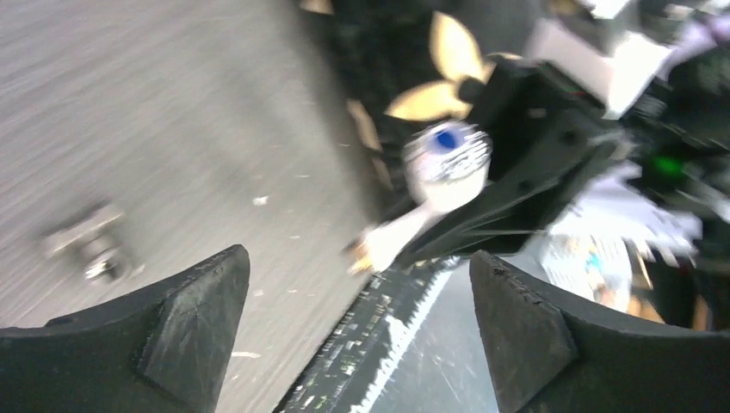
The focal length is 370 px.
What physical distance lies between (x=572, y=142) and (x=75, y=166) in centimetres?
37.8

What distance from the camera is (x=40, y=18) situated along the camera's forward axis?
30.5cm

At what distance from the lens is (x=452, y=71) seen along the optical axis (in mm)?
425

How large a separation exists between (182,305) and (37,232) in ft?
1.00

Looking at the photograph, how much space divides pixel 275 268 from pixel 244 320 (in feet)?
0.22

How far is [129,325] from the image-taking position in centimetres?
7.3

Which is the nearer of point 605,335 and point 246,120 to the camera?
point 605,335

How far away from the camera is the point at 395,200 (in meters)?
0.49

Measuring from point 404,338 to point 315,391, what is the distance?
16.6 centimetres

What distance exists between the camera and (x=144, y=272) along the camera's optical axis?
352mm

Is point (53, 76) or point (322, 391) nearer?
point (53, 76)

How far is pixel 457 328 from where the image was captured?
67.0cm

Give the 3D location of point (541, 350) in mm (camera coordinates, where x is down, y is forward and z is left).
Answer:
(34, 89, -43)

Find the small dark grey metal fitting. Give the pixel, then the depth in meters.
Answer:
(91, 249), 0.303 meters

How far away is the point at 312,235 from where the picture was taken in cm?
47.6

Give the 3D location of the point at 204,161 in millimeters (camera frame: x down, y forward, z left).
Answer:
(-50, 389, 168)

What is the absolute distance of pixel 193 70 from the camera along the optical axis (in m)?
0.38

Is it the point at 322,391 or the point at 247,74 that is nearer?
the point at 247,74
